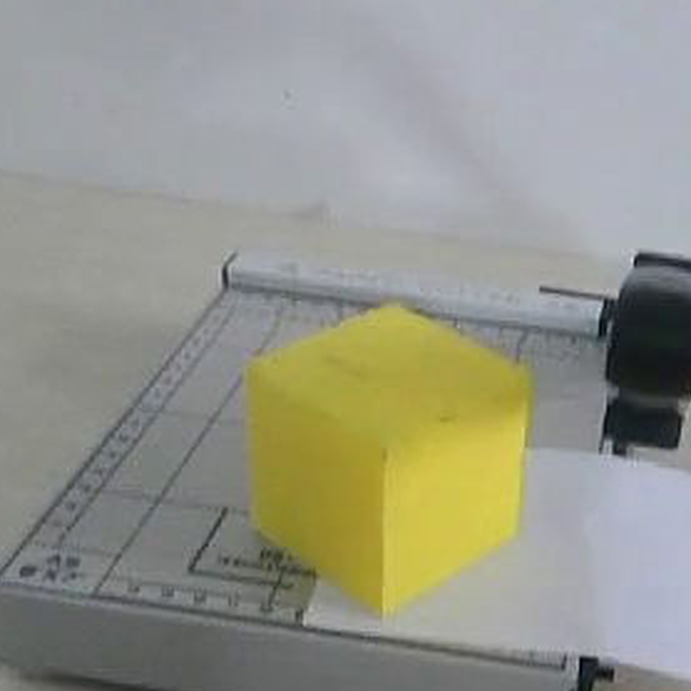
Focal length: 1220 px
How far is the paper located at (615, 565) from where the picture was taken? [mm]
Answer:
Estimated at 394 mm.
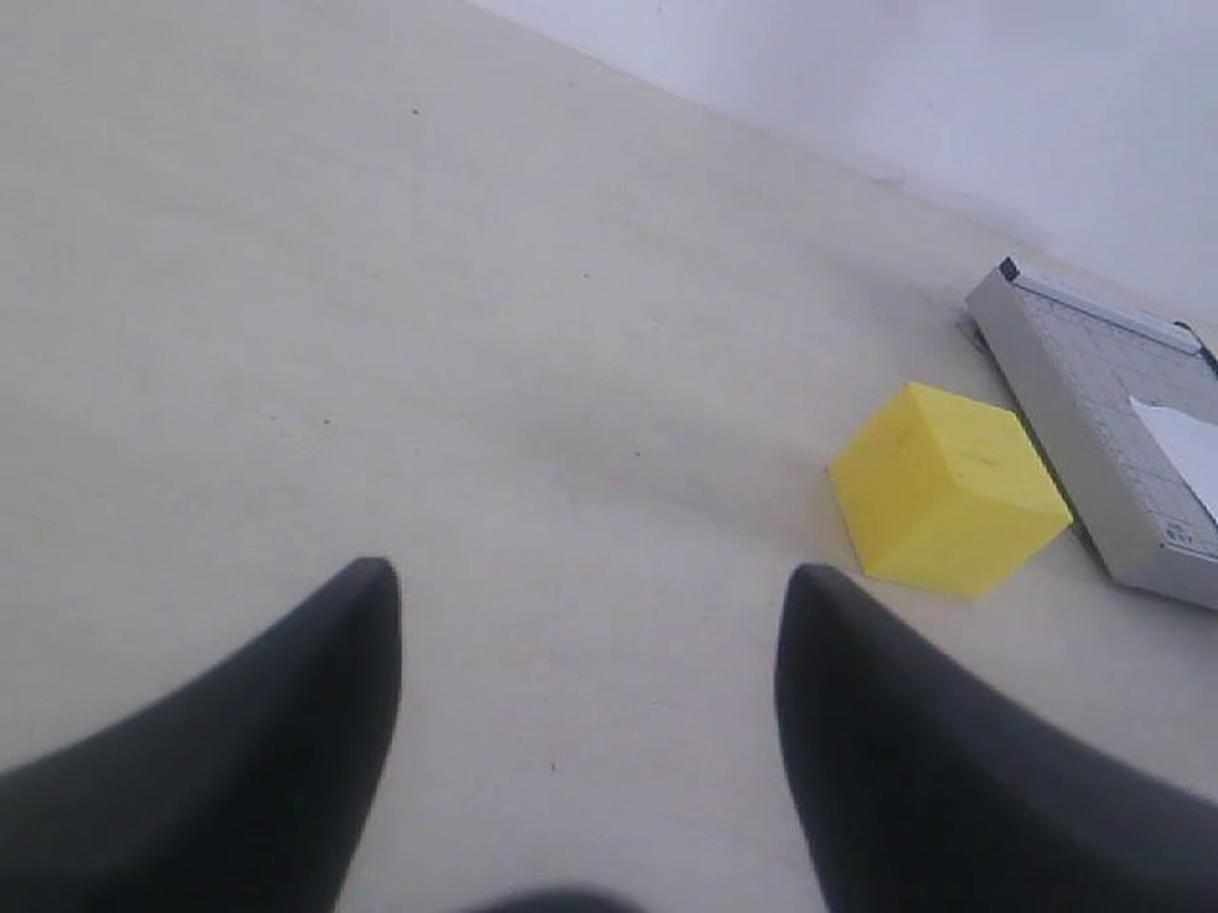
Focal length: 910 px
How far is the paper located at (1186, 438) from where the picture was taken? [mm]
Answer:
Estimated at 528 mm.
